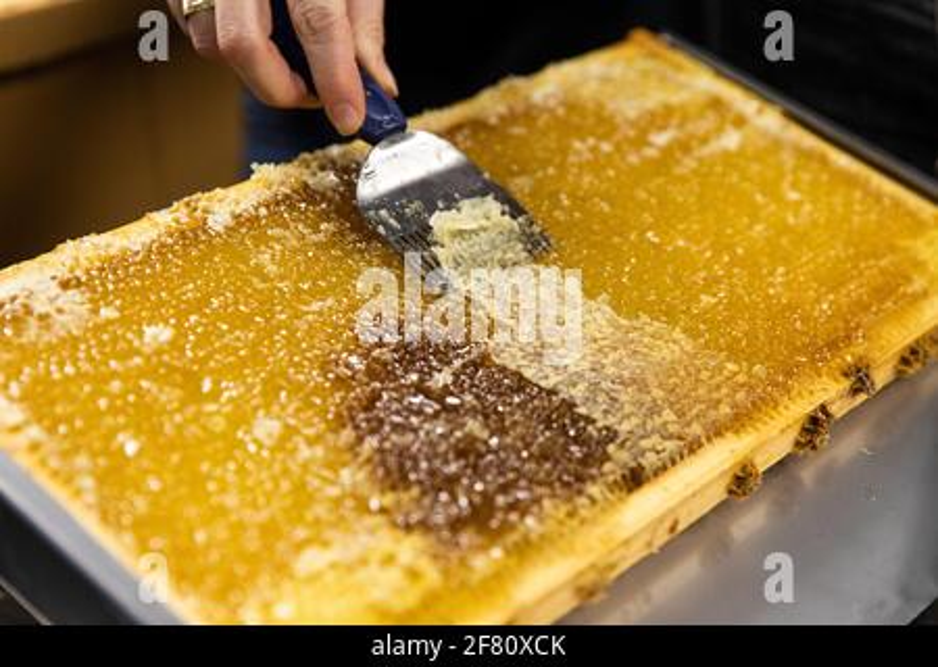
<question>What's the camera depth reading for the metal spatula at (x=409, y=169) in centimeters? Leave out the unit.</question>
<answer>79.1</answer>
